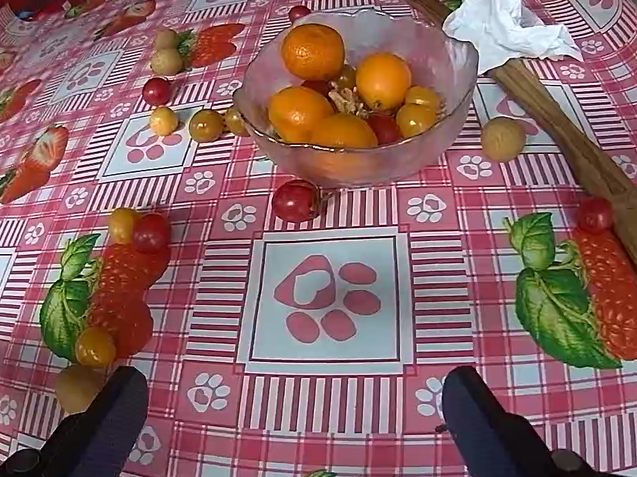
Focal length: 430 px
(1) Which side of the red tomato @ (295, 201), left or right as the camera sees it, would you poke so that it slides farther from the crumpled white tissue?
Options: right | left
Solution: right
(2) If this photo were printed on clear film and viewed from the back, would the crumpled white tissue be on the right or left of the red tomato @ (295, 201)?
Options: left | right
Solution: left
